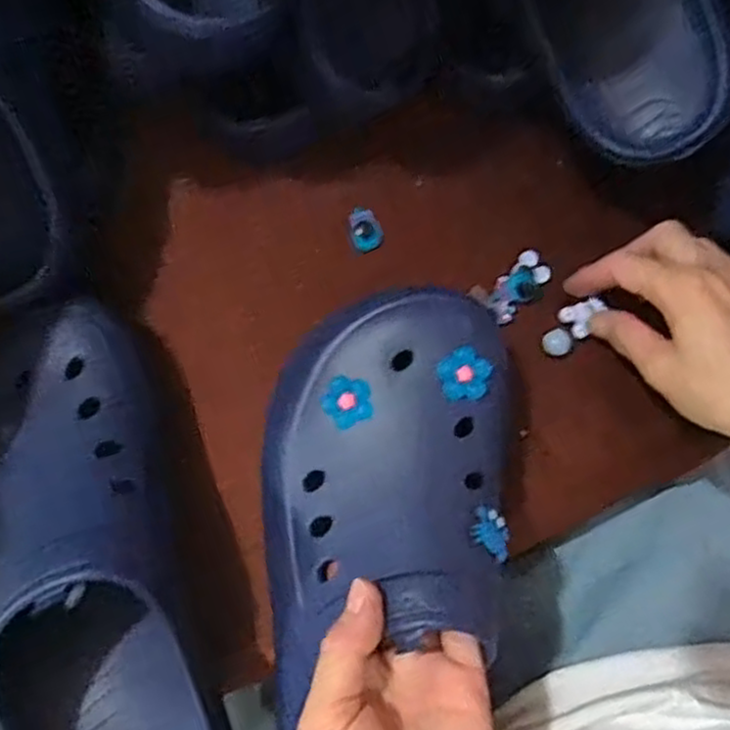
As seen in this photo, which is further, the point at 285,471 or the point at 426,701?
the point at 285,471

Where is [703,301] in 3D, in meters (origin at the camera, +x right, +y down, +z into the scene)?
(0.162, -0.030, 0.354)

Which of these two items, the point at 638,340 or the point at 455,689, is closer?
the point at 455,689

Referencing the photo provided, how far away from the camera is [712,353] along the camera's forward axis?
34.9 cm

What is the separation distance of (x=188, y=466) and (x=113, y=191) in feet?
0.540

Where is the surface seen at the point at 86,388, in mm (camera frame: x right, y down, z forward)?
(-138, 12, 366)

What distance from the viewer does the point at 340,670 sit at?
0.930 ft

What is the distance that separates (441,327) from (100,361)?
172 mm

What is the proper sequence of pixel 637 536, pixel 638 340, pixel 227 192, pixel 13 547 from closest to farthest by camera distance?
1. pixel 13 547
2. pixel 638 340
3. pixel 227 192
4. pixel 637 536

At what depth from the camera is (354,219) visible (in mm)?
444

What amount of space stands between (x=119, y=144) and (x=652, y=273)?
298mm

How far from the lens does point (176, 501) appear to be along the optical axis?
0.382m

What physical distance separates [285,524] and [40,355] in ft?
0.491

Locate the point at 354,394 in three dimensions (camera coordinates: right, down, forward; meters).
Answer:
(-0.005, 0.014, 0.345)

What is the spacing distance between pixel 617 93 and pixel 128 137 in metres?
0.268

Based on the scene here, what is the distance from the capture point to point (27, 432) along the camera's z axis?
361mm

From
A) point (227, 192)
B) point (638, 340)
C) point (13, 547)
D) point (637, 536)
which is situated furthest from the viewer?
point (637, 536)

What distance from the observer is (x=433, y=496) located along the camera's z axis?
0.336 m

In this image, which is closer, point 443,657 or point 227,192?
point 443,657

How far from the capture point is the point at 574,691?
1.405ft

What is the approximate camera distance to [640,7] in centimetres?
36.3

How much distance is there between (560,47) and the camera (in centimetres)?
37.8

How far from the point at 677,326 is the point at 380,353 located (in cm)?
14.7
